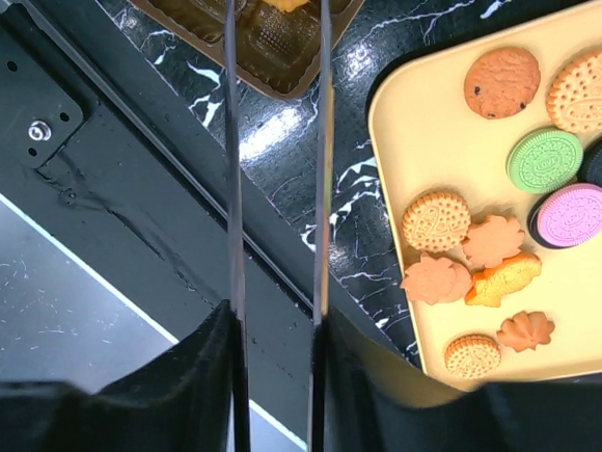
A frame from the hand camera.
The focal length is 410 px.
What's the straight-line gap from fingertip to the brown tray at (195, 20)? I need it in meters.
0.155
